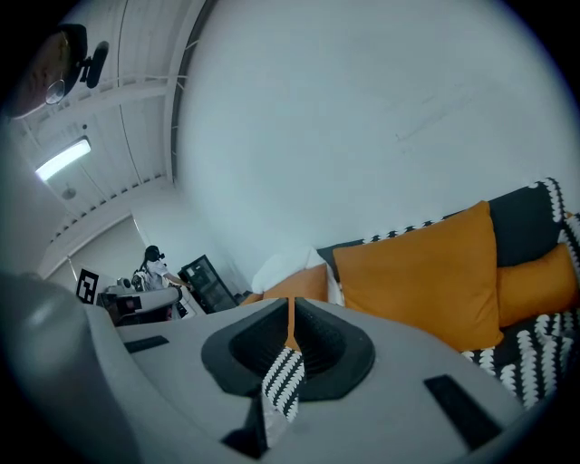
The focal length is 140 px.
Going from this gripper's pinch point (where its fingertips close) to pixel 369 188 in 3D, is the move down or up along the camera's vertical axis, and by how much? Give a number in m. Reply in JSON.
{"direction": "up", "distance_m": 0.211}

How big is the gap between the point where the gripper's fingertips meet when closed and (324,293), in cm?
53.0

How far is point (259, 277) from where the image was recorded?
906 mm

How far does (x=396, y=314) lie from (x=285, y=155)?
74.6cm

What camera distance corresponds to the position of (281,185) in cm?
71.3

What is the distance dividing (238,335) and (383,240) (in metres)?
0.475

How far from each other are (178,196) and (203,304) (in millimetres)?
2059

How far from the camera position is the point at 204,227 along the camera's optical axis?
2.305 m

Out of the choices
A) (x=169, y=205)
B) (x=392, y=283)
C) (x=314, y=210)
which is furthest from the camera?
(x=169, y=205)

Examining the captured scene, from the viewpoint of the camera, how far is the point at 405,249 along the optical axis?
1.066ft

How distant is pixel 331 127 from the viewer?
42.7 centimetres

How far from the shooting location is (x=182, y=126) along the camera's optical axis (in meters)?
1.180

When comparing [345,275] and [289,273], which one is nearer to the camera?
[345,275]

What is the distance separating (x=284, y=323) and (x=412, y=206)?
53.6cm

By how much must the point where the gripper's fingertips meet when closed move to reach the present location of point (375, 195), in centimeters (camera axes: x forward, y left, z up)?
(34.2, -32.0, 18.7)

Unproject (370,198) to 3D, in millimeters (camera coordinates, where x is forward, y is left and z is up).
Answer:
(466, -301, 127)

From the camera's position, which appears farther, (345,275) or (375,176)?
(345,275)

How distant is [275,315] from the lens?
8.5 centimetres

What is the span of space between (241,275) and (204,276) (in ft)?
1.975

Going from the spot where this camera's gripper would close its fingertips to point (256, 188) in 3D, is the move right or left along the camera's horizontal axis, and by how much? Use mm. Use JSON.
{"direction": "left", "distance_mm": 217}

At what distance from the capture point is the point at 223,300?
1.708 m

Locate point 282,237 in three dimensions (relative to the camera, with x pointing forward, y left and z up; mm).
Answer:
(916, 54, -43)

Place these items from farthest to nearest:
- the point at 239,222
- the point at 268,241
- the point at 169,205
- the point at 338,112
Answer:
1. the point at 169,205
2. the point at 239,222
3. the point at 268,241
4. the point at 338,112

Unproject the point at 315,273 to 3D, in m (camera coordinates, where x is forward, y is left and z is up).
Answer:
(0.600, -0.115, -0.189)

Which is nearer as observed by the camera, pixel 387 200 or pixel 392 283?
pixel 392 283

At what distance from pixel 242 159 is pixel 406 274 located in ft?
3.295

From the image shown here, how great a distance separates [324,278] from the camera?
586 mm
